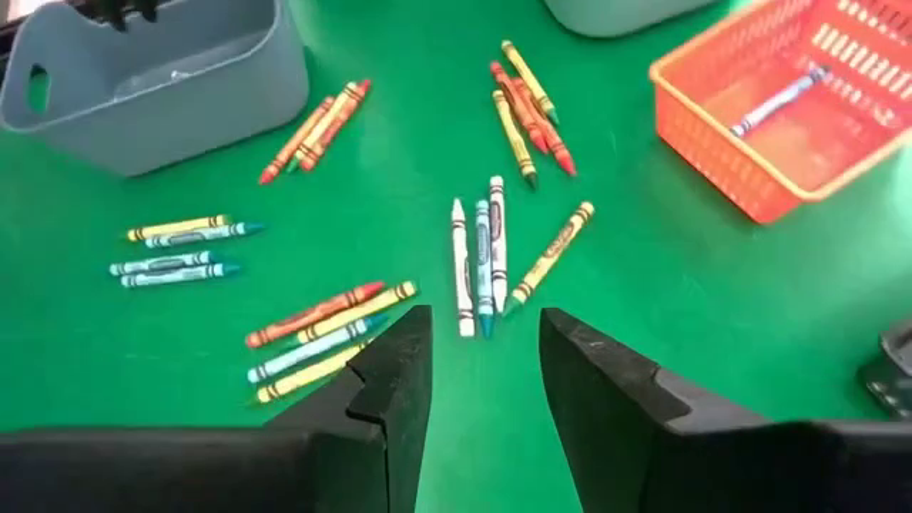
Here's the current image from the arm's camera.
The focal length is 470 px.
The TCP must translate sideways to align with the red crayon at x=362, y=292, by three inches left.
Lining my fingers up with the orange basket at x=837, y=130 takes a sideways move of nine inches right.
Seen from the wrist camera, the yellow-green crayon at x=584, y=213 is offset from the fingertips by three inches right.
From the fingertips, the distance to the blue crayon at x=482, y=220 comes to eight inches.
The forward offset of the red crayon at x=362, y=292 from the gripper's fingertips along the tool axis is seven inches.
